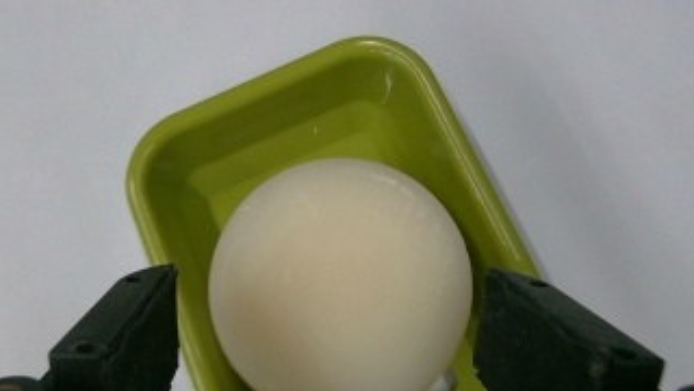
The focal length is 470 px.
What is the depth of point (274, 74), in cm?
13.5
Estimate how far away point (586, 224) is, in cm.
15.2
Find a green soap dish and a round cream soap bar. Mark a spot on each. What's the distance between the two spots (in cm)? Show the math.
Green soap dish: pixel (354, 103), depth ≈ 14.7 cm
Round cream soap bar: pixel (341, 289), depth ≈ 11.0 cm
Gap in the image plane ≈ 5.7 cm
Depth gap = 14.7 − 11.0 = 3.7 cm
Distance = √(gap in the image plane² + depth gap²) = √(5.7² + 3.7²) = 6.8 cm
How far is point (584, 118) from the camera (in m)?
0.158
